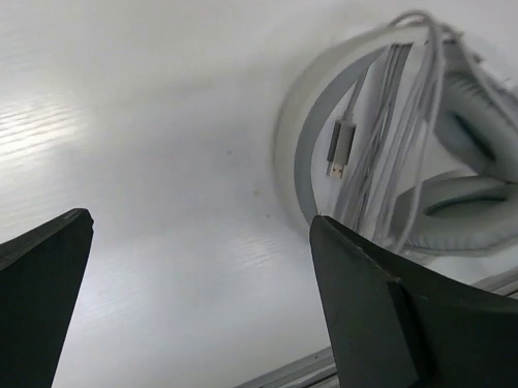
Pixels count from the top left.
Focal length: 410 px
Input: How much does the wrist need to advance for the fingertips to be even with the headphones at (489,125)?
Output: roughly 12.7cm
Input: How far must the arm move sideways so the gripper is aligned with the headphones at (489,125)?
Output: 19.9cm to the right
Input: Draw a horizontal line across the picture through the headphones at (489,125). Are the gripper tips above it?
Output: no
